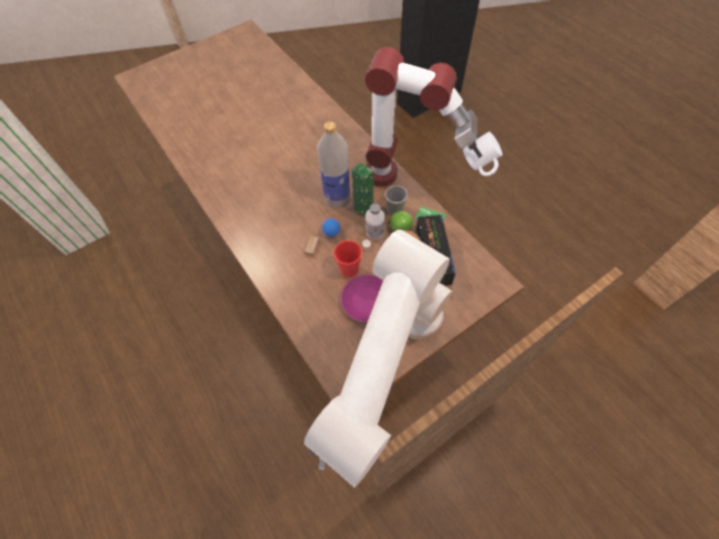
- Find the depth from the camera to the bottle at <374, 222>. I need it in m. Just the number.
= 1.32
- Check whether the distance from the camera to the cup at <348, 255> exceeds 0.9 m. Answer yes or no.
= yes
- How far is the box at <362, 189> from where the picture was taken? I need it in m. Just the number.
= 1.33
